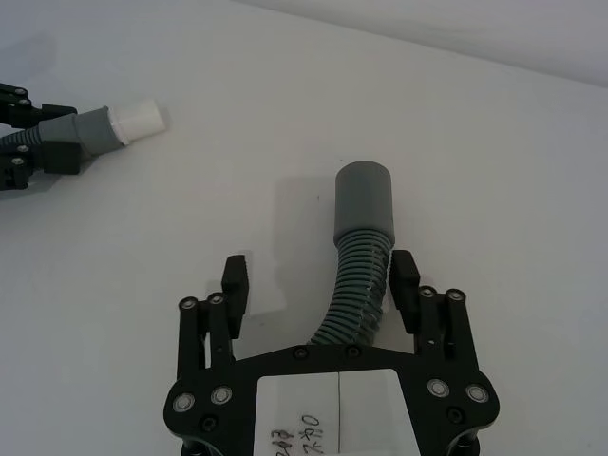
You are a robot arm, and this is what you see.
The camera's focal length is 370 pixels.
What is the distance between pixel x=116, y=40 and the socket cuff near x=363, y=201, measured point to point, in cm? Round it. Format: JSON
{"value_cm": 26}

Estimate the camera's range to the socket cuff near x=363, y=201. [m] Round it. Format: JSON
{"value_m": 0.16}

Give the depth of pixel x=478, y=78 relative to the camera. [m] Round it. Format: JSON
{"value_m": 0.24}

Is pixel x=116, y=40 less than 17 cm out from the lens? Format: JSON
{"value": false}

